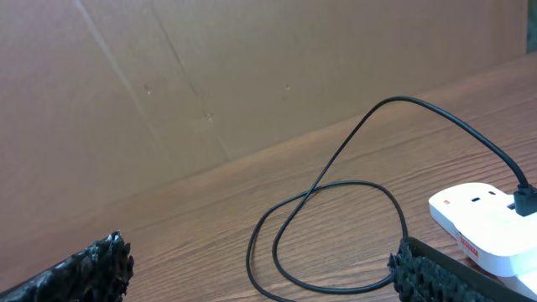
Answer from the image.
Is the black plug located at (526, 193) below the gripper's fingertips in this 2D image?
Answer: no
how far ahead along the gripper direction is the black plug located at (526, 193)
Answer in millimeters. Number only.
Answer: 96
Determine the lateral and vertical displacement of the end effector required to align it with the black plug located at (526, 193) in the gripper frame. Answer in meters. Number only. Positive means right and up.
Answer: [+0.190, -0.040]
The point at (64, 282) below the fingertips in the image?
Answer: yes
